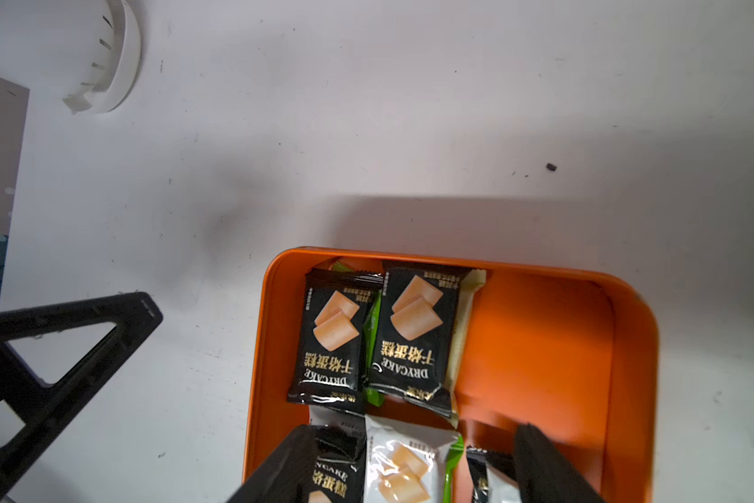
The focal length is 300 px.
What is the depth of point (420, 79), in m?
0.20
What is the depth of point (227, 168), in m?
0.25
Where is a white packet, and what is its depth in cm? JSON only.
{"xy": [406, 449], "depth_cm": 15.9}
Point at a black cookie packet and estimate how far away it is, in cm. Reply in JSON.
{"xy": [478, 455], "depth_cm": 16.1}
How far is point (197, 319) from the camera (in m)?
0.25
